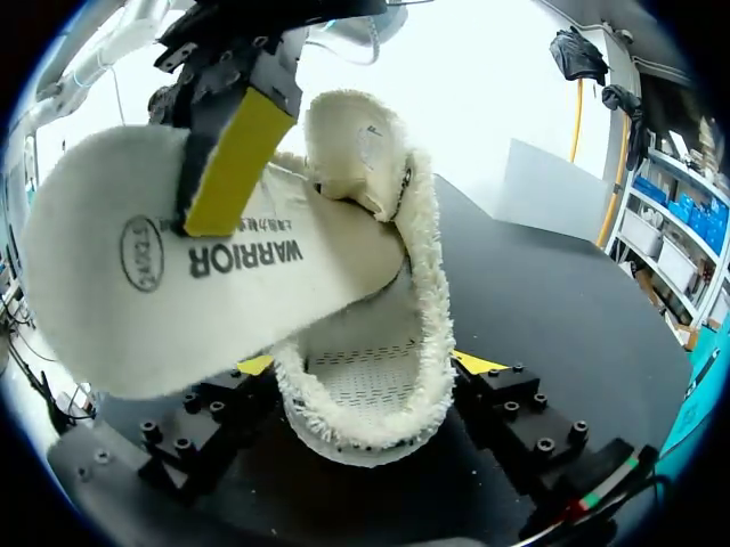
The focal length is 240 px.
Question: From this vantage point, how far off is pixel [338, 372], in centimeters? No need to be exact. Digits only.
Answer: 11

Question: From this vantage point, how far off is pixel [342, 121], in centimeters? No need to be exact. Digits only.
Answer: 14

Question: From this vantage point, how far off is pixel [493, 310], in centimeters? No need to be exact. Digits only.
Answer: 17

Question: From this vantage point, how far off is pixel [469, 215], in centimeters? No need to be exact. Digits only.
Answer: 35

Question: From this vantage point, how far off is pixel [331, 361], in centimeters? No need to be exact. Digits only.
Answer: 11

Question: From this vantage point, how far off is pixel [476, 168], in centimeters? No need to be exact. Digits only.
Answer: 40

